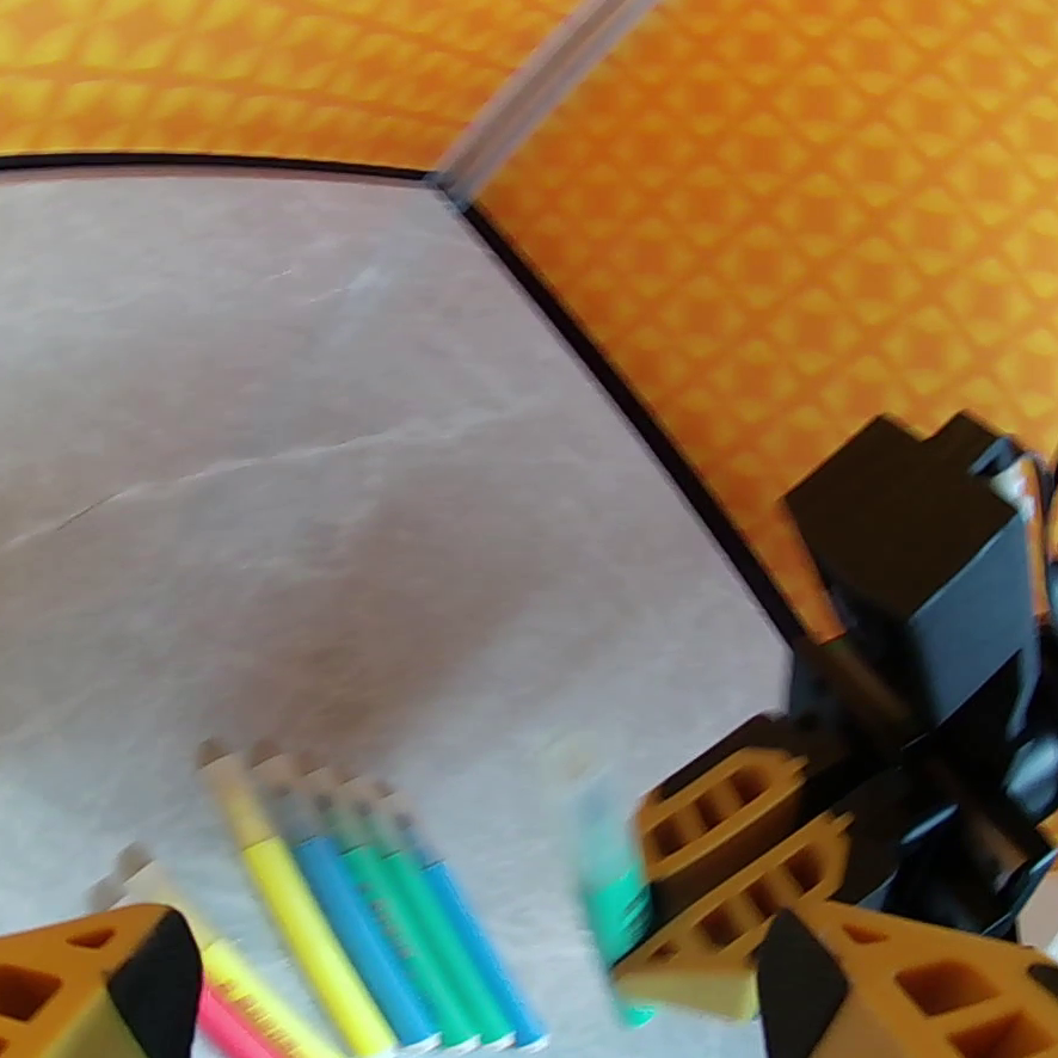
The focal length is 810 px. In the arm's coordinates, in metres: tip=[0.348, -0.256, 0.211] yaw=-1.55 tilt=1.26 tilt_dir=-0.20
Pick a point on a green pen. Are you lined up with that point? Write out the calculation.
Green pen: pixel (407, 935)
Going straight down, the gripper lands at: (87, 1005)
Offset right in the picture ≈ 0.120 m
Offset up in the picture ≈ 0.048 m
Picture right, in the arm's axes = (cos(yaw), sin(yaw)) = (cos(-1.55), sin(-1.55)) = (0.021, -1.000)
Picture up, in the arm's axes = (-sin(yaw), cos(yaw)) = (1.000, 0.021)
Move = offset right · picture right + offset up · picture up = 0.120 · (0.021, -1.000) + 0.048 · (1.000, 0.021) = (0.051, -0.119) m
Target = tip + move = (0.348, -0.256) + (0.051, -0.119) = (0.399, -0.375) m
Distance to move = √(0.051² + (-0.119)²) = 0.129 m
Lined up (within 0.02 m)? 0.129 ≥ 0.02, so no
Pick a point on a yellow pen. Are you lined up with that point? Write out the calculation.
Yellow pen: pixel (333, 978)
Going straight down, the gripper lands at: (87, 1005)
Offset right in the picture ≈ 0.089 m
Offset up in the picture ≈ 0.026 m
Picture right, in the arm's axes = (cos(yaw), sin(yaw)) = (cos(-1.55), sin(-1.55)) = (0.021, -1.000)
Picture up, in the arm's axes = (-sin(yaw), cos(yaw)) = (1.000, 0.021)
Move = offset right · picture right + offset up · picture up = 0.089 · (0.021, -1.000) + 0.026 · (1.000, 0.021) = (0.028, -0.088) m
Target = tip + move = (0.348, -0.256) + (0.028, -0.088) = (0.376, -0.344) m
Distance to move = √(0.028² + (-0.088)²) = 0.092 m
Lined up (within 0.02 m)? 0.092 ≥ 0.02, so no
